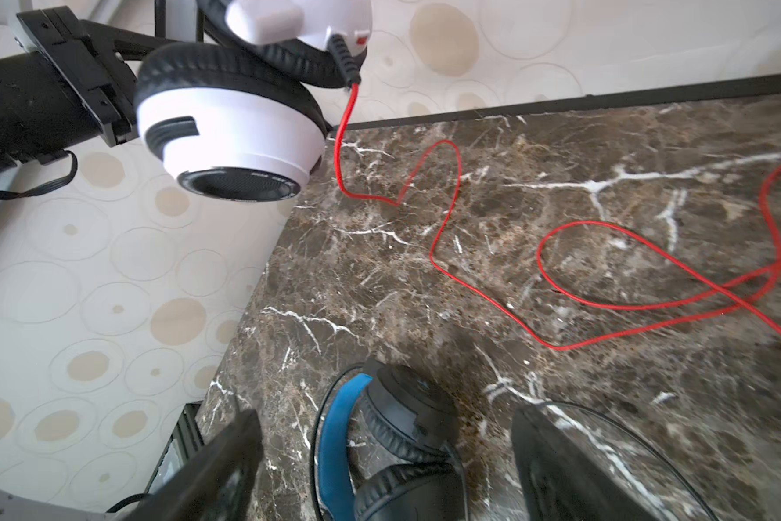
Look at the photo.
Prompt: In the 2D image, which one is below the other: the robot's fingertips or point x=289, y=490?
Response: Point x=289, y=490 appears below the robot's fingertips in the 2D image.

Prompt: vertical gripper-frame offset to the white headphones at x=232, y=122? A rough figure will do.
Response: 76 mm up relative to the gripper axis.

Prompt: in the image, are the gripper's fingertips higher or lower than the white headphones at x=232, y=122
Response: The gripper's fingertips are lower in the image.

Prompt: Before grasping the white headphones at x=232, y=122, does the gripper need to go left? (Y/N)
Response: Y

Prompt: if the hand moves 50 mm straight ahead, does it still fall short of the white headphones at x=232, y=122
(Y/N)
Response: Y

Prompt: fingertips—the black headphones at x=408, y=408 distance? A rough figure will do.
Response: roughly 188 mm

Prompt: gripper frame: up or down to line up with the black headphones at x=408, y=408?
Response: Move down.

